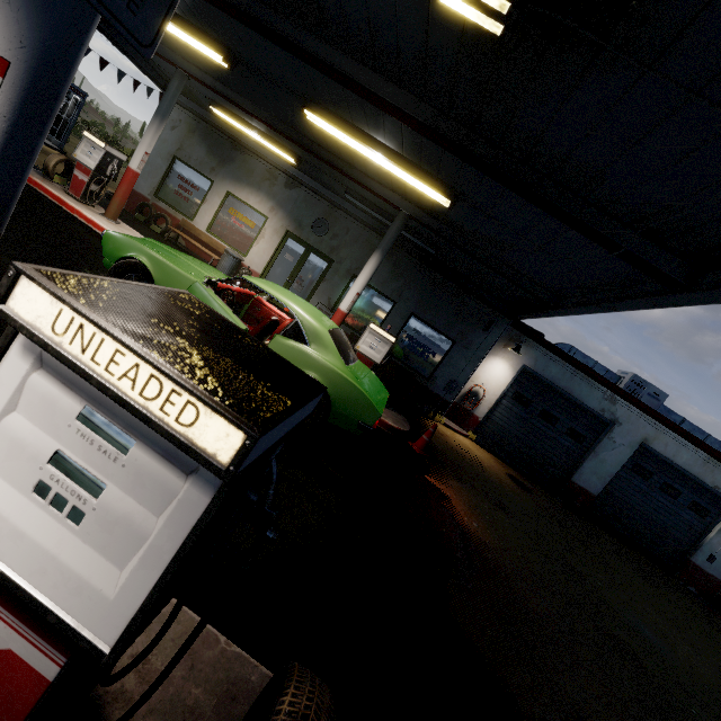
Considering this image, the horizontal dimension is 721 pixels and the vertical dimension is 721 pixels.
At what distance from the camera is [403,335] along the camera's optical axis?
1193 centimetres

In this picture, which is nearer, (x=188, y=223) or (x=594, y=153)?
(x=594, y=153)

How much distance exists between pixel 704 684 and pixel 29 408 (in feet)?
31.6

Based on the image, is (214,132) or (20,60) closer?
(20,60)

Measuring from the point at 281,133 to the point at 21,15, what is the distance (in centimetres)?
843

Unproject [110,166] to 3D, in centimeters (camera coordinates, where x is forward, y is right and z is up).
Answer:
(876, -606, 472)

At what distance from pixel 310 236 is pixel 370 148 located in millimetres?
6334

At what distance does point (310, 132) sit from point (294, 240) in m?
4.87

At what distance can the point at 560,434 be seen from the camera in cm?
1248

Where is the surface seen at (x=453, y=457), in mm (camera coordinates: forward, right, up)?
(9008, 2322, -2435)

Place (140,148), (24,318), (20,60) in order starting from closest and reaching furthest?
(24,318) < (20,60) < (140,148)

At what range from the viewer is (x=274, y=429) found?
878mm

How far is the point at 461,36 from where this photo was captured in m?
2.97

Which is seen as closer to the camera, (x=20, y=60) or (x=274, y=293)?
(x=20, y=60)

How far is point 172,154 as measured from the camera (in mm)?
12445

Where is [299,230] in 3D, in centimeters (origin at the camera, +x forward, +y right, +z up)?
(1206, -205, 435)

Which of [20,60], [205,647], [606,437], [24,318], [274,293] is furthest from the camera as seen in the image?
[606,437]

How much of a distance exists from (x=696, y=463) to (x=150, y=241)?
16498 mm

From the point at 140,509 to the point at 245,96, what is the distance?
31.7ft

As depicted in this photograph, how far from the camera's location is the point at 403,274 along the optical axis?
38.4ft

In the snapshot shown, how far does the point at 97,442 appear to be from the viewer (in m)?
0.89

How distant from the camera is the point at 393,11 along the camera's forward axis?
3172 millimetres

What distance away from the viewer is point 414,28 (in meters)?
3.21
